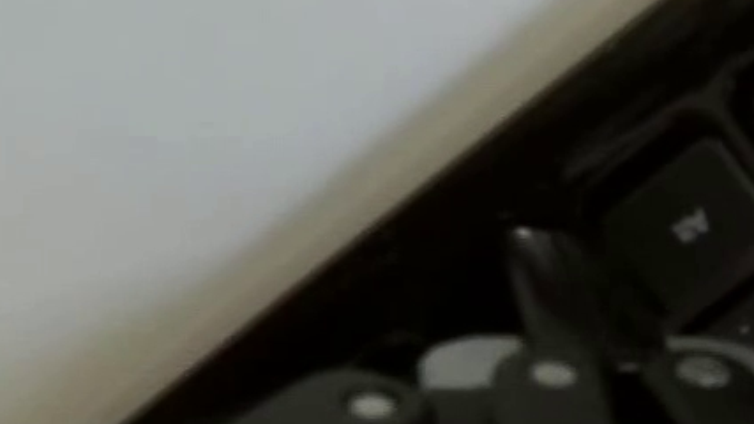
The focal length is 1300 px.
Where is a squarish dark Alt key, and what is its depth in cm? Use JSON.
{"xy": [691, 223], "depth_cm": 17.0}
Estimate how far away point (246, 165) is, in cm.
17.5
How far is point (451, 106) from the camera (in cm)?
17.5
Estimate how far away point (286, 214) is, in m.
0.177
